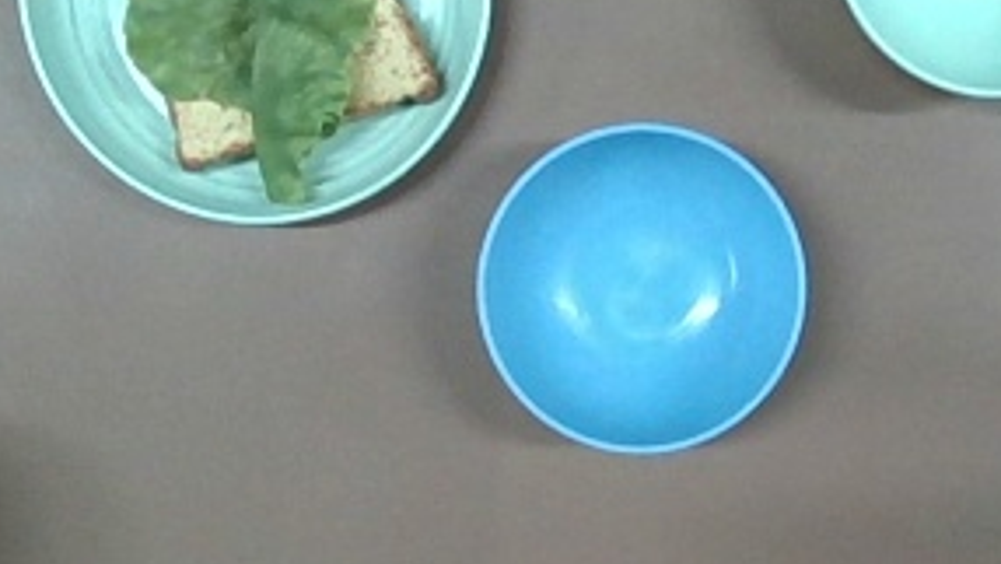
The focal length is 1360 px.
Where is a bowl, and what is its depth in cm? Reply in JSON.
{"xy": [645, 253], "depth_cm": 59.6}
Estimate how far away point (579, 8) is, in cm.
59.8
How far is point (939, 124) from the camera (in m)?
0.60
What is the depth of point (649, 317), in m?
0.60
